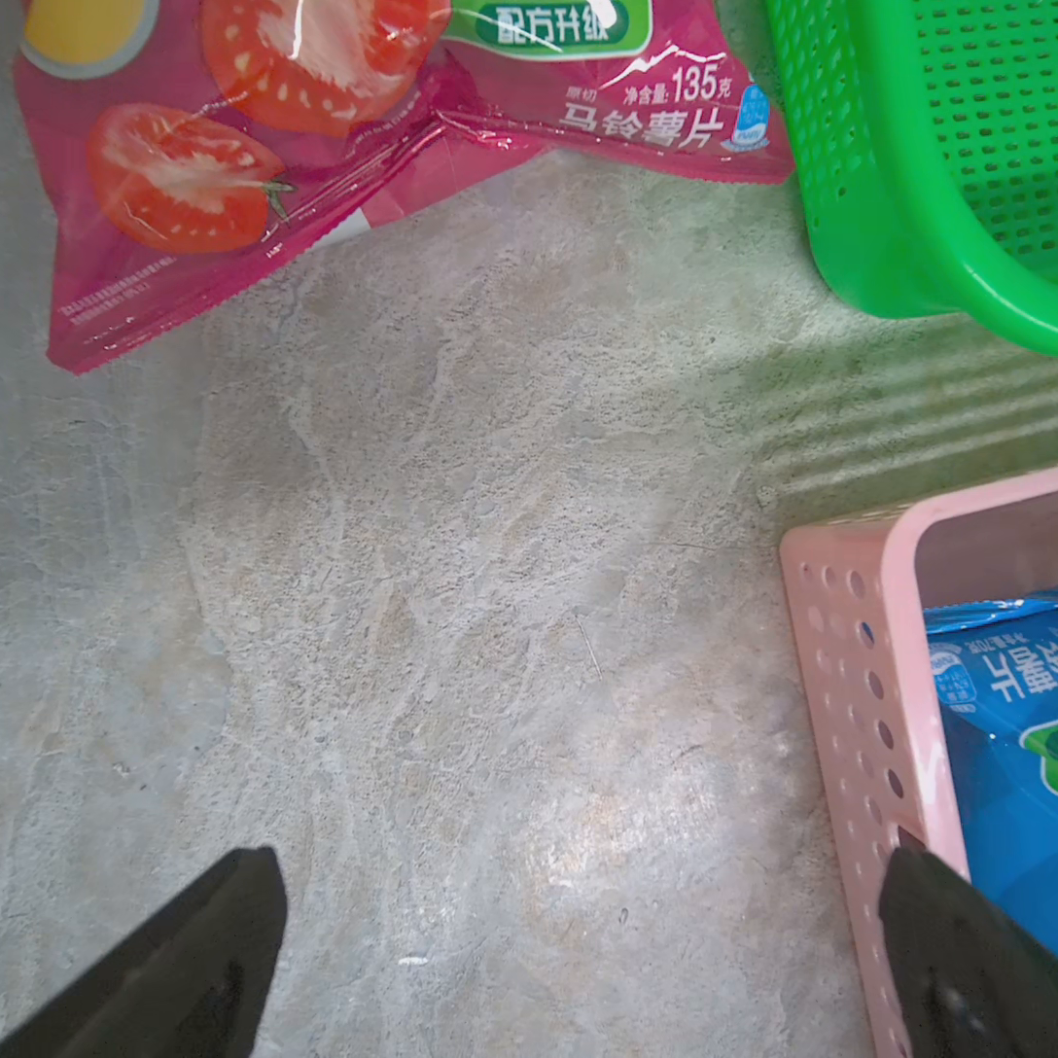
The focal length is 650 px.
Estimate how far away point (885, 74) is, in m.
0.15
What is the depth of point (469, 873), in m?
0.23
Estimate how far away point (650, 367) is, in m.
0.24
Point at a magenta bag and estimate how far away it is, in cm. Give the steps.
Position in the image: (290, 63)
Edges: (29, 133), (727, 47)
Size in pixels = sqrt((727 - 29)^2 + (133 - 47)^2) = 703 px
Physical size ≈ 16.3 cm
Distance from the camera = focal length * physical size / size in pixels = 650 * 16.3 / 703 = 15.1 cm
